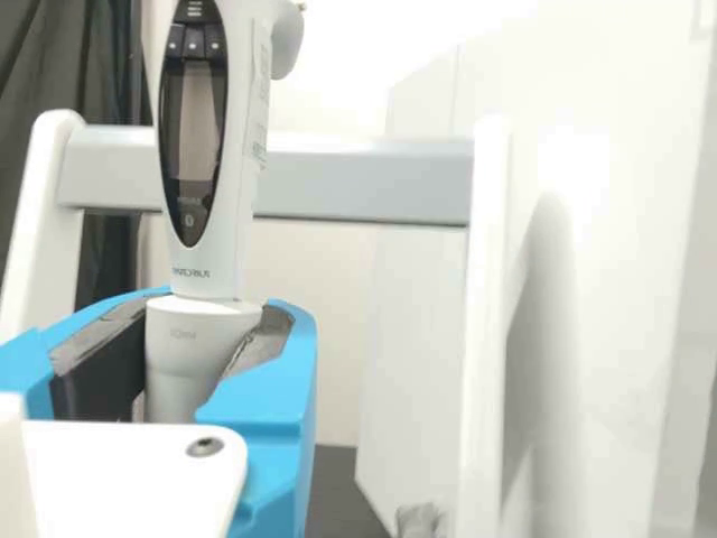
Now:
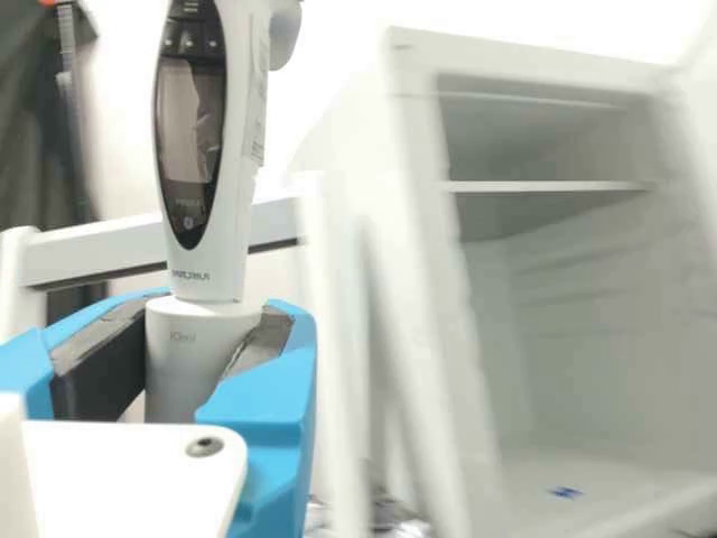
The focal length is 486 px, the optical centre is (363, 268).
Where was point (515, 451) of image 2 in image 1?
hidden
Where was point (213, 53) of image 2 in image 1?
moved
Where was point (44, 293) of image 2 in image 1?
[80, 214]
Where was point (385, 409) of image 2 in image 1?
[513, 460]
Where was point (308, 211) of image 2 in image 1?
[481, 181]
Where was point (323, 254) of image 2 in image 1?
[495, 256]
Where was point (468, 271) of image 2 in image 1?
hidden
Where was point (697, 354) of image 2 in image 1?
out of view
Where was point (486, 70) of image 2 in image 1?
out of view
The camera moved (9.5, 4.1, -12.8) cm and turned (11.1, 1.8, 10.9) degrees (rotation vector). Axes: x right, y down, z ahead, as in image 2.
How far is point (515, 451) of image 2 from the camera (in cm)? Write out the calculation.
Match in image 1: hidden, so can't triangulate
Depth ≈ 57.5 cm
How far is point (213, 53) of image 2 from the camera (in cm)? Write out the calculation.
Match in image 1: it moved, so can't triangulate
Depth ≈ 10.1 cm
